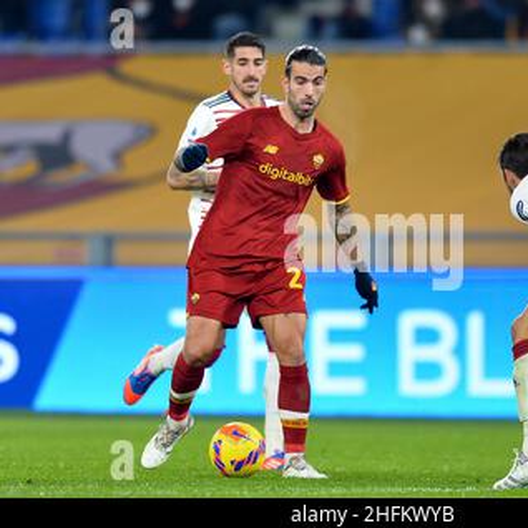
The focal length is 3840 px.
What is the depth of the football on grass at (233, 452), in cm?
1909.4
